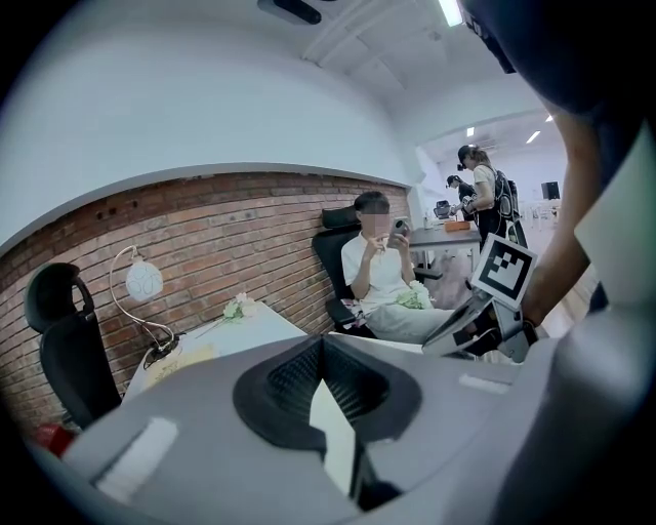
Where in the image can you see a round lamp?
(144, 280)

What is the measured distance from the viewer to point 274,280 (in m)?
0.847

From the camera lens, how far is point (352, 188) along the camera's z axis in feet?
4.399

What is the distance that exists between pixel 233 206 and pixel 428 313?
3.343ft

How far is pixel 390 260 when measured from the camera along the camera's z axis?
2.839 ft

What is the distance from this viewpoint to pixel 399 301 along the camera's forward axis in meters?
0.670

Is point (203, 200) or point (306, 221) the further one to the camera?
point (306, 221)

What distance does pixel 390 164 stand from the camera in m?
1.671

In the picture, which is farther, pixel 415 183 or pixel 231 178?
pixel 415 183

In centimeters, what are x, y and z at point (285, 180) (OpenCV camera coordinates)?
(-23.9, -51.0, 90.6)

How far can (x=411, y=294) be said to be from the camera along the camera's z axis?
658 mm

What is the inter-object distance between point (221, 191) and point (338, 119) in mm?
1178

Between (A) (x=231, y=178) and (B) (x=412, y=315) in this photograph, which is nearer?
(B) (x=412, y=315)

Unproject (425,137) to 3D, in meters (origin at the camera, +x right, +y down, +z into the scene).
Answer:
(1.611, -1.934, 1.780)

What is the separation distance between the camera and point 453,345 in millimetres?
149

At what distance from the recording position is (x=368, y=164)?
1322 mm

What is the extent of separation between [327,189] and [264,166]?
545mm

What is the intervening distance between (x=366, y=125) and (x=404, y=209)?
133.6cm
